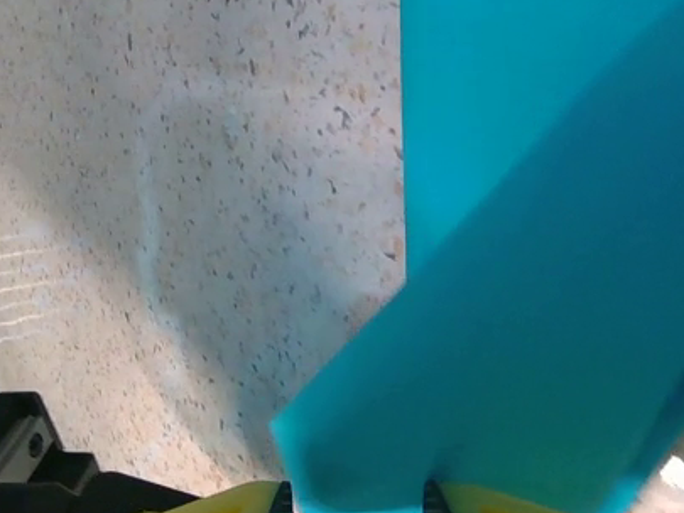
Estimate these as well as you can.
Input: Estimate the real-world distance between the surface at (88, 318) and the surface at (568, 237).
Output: The distance from the surface at (88, 318) to the surface at (568, 237) is 0.259 metres.
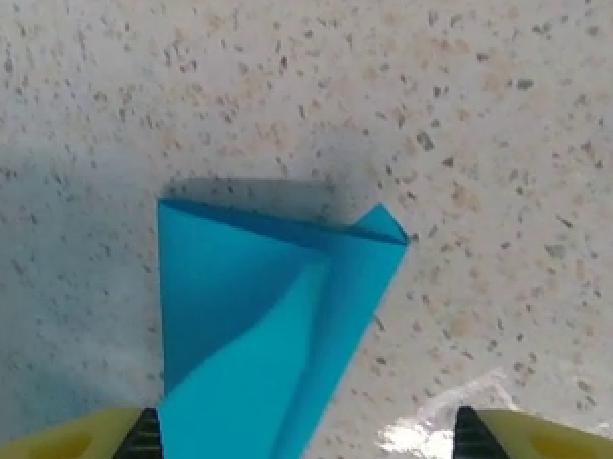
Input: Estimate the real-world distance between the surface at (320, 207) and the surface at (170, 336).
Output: The distance from the surface at (320, 207) to the surface at (170, 336) is 0.072 metres.
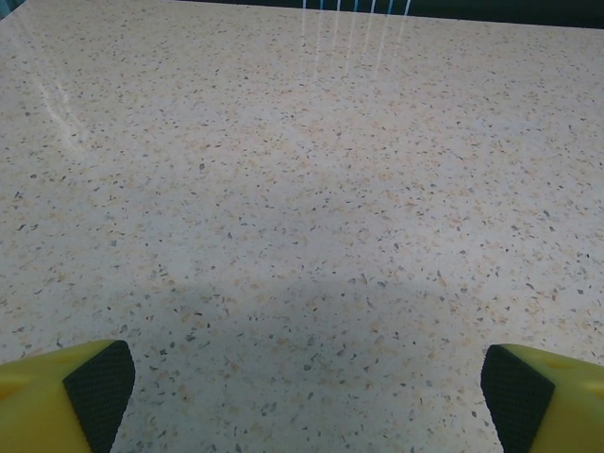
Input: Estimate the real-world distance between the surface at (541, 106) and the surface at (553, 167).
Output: The distance from the surface at (541, 106) to the surface at (553, 167) is 0.075 metres.
